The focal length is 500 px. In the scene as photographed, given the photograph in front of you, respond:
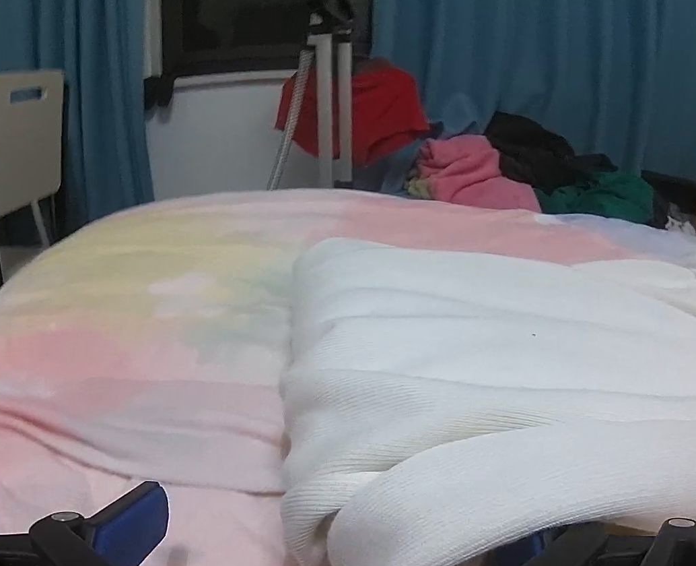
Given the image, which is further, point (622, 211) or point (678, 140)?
point (678, 140)

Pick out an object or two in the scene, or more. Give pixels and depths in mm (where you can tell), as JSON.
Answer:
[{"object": "white knit sweater", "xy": [482, 358]}, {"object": "chair", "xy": [18, 169], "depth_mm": 1114}, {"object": "bed", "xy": [45, 385]}]

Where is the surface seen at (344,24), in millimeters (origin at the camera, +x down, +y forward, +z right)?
(-683, 1204, -2)

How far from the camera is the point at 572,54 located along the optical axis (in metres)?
1.514

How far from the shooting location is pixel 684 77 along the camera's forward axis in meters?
1.460

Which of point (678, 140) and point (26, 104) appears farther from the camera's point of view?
point (678, 140)

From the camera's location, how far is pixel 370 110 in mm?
1335

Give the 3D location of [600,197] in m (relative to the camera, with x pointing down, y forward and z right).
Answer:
(-0.258, 1.261, 0.691)

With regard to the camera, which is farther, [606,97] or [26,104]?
[606,97]

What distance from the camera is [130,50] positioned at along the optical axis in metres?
1.505

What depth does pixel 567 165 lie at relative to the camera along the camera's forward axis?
1351 millimetres

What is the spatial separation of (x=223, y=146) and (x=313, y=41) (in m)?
0.745

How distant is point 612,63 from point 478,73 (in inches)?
20.02

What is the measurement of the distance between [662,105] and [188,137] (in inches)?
67.94

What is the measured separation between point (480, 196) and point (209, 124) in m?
0.979

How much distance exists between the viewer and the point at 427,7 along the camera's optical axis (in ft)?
4.838

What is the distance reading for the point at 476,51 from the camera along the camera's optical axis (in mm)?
1535

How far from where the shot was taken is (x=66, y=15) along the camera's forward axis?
1448mm
